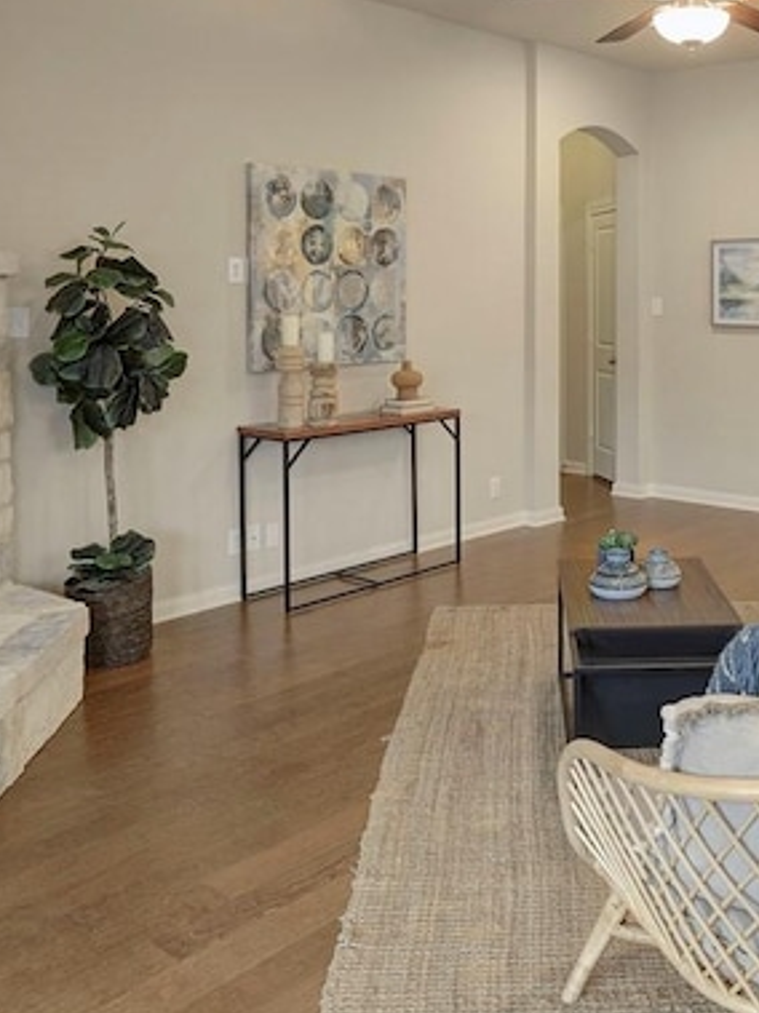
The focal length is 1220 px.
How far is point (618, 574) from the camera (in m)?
3.887
